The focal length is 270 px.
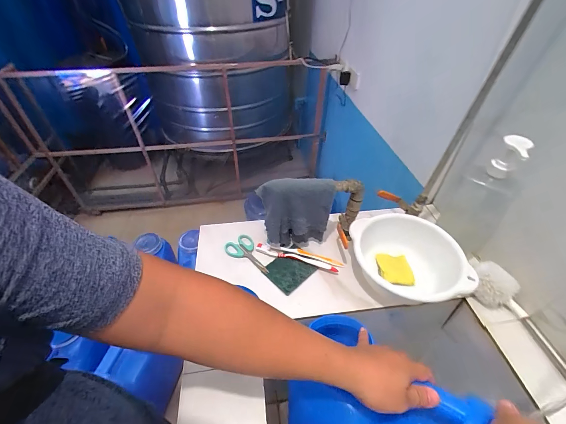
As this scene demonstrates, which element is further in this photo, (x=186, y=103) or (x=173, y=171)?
(x=173, y=171)

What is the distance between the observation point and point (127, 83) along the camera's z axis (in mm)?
1523

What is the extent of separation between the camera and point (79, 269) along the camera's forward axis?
0.741 feet

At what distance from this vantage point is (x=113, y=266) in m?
0.250

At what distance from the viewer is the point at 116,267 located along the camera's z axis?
0.250m

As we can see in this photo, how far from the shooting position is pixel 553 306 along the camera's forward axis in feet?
1.498

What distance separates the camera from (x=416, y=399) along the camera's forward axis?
0.342 m

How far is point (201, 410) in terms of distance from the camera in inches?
15.86

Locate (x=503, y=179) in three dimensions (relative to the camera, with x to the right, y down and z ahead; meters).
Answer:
(0.376, -0.055, 0.459)

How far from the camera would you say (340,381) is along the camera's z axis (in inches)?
12.38

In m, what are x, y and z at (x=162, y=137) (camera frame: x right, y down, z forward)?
(-0.904, -0.557, 2.019)

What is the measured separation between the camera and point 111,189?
1.987m

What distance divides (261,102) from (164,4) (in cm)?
68.5

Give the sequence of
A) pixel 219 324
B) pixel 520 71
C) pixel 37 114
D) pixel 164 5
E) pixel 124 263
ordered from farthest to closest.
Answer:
pixel 37 114 > pixel 164 5 > pixel 520 71 > pixel 219 324 > pixel 124 263

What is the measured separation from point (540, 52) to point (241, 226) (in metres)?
0.643

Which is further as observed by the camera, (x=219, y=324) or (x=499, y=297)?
(x=499, y=297)

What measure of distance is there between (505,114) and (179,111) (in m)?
1.699

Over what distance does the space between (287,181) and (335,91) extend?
3.758 ft

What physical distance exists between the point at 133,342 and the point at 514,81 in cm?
69.3

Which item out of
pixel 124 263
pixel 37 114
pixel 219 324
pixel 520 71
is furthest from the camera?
pixel 37 114

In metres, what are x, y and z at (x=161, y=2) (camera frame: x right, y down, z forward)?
(-0.628, -1.083, 1.390)

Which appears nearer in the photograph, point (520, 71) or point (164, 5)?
point (520, 71)

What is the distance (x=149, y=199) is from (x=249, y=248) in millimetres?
1666
